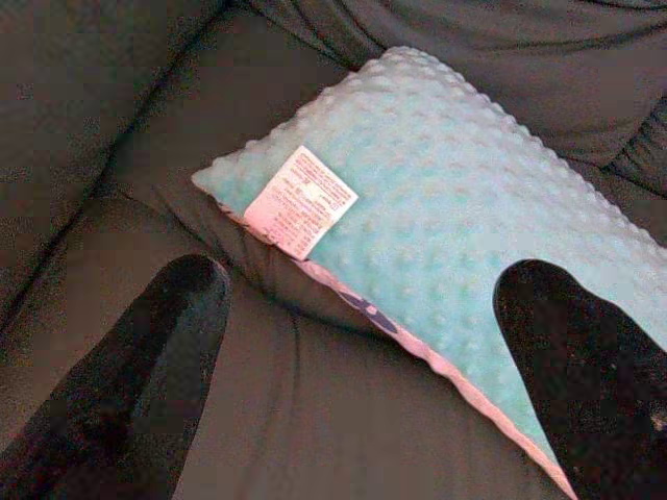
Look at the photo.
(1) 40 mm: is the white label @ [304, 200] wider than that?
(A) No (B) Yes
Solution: B
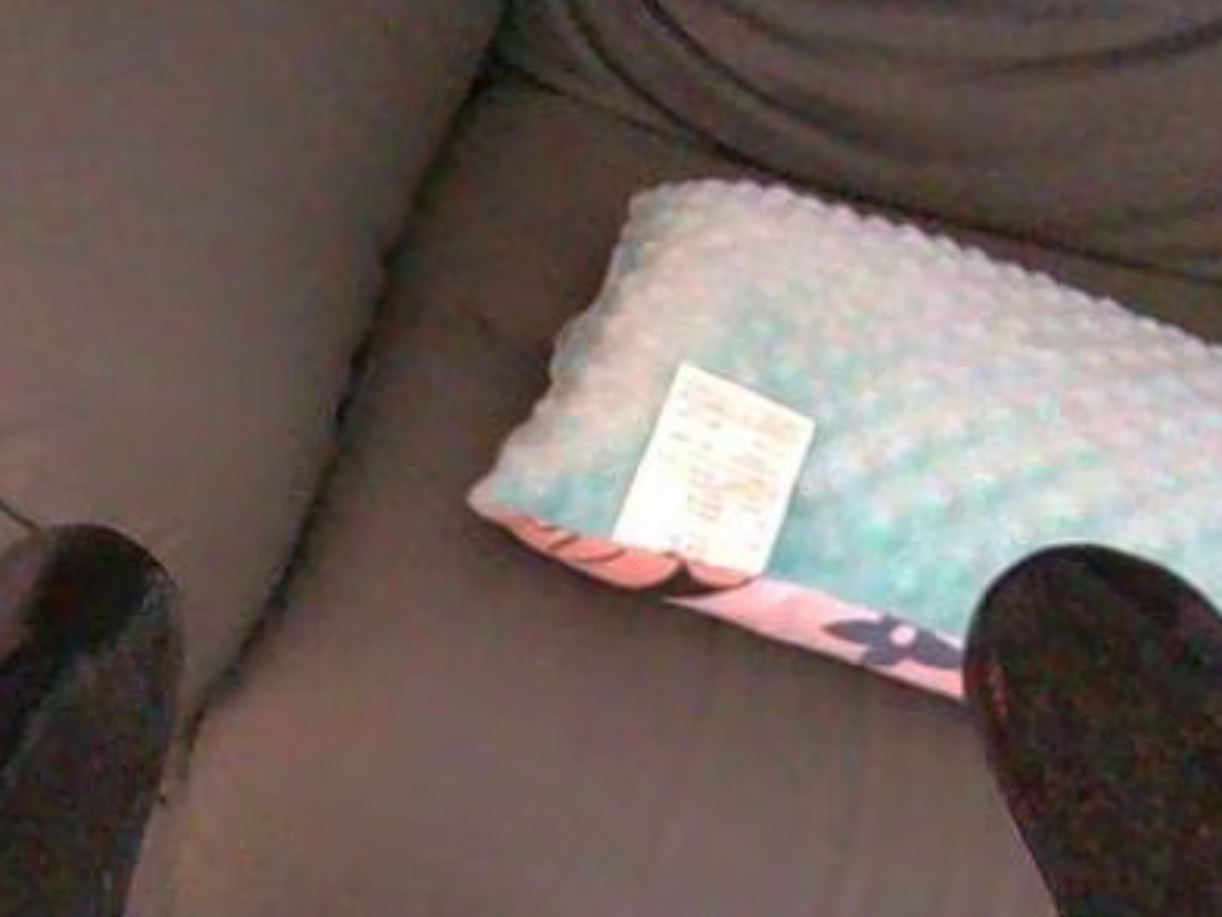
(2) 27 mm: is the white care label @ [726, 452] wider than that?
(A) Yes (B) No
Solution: A
